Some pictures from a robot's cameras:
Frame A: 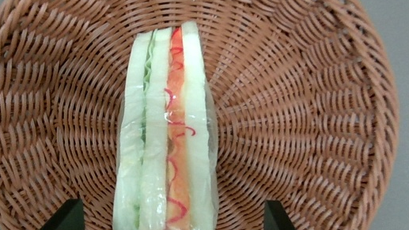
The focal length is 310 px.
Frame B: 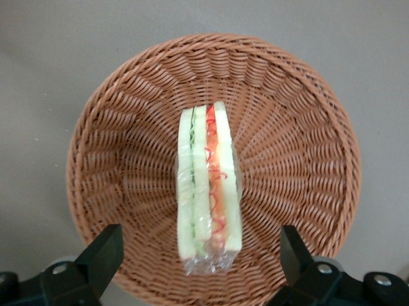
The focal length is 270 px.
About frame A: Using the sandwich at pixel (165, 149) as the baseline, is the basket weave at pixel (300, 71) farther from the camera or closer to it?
farther
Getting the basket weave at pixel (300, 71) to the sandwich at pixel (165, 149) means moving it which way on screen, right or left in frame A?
left
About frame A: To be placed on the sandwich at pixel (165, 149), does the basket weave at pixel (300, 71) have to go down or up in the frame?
down
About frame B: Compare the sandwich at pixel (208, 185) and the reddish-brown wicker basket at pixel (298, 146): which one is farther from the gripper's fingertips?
reddish-brown wicker basket
